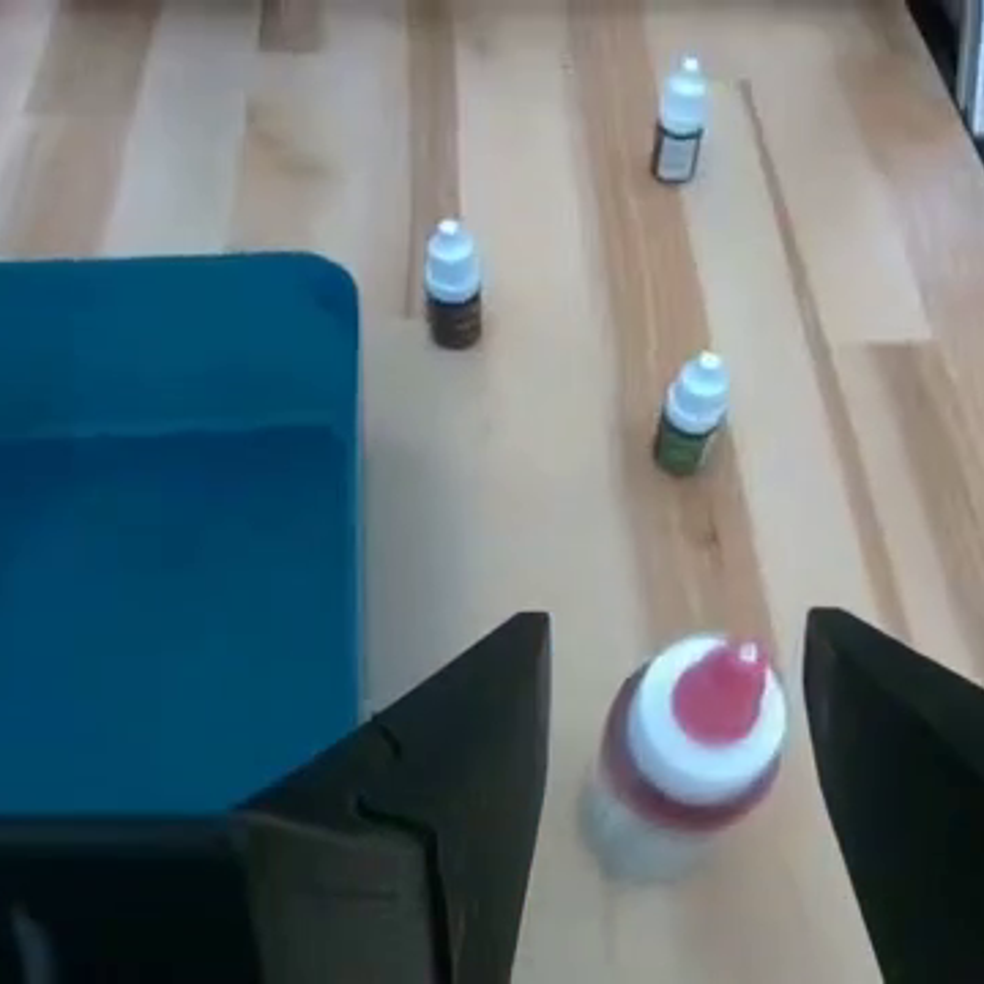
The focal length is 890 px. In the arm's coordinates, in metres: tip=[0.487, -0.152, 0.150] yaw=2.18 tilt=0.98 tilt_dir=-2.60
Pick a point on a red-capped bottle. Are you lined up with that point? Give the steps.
Red-capped bottle: at (698, 709)
Where the gripper would land if lowered straight down: (591, 907)
Offset right in the image ≈ 0.009 m
Offset up in the image ≈ 0.012 m
Image right, in the arm's axes = (cos(yaw), sin(yaw)) = (cos(2.18), sin(2.18)) = (-0.572, 0.820)
Image up, in the arm's axes = (-sin(yaw), cos(yaw)) = (-0.820, -0.572)
Move = offset right × image right + offset up × image up = 0.009 × (-0.572, 0.820) + 0.012 × (-0.820, -0.572) = (-0.015, 0.001) m
Goal = tip + move = (0.487, -0.152) + (-0.015, 0.001) = (0.472, -0.151) m
Length of the move = √((-0.015)² + 0.001²) = 0.015 m
Lined up (within 0.02 m)? 0.015 < 0.02, so yes
